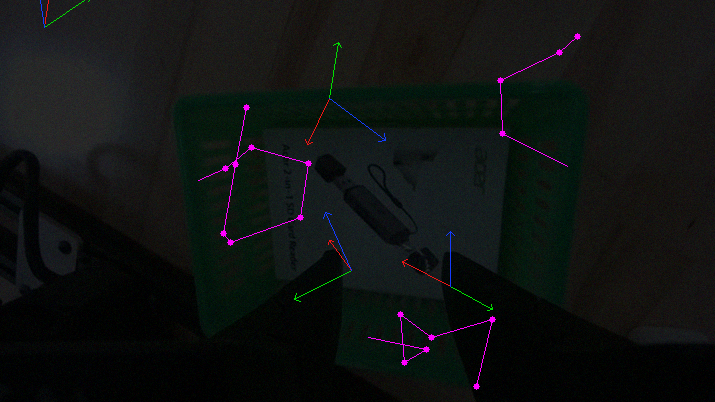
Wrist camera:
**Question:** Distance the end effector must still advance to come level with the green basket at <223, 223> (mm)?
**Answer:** 59 mm.

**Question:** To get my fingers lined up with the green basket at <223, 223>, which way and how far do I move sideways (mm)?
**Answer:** 74 mm left.

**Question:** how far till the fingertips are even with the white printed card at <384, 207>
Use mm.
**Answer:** 64 mm.

